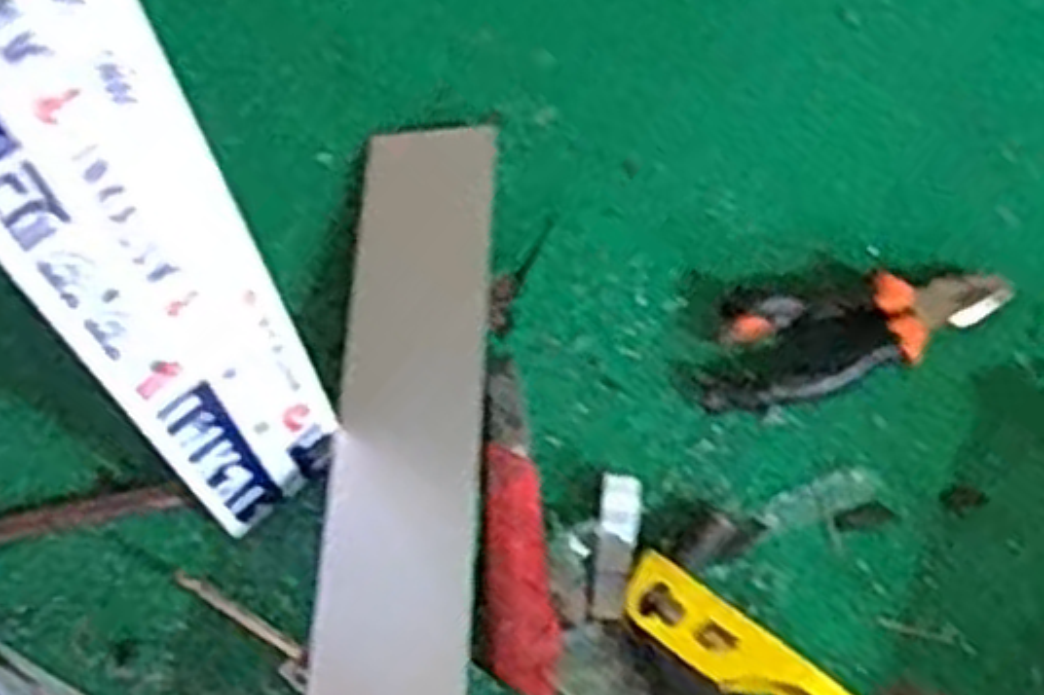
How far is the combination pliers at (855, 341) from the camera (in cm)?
75.4
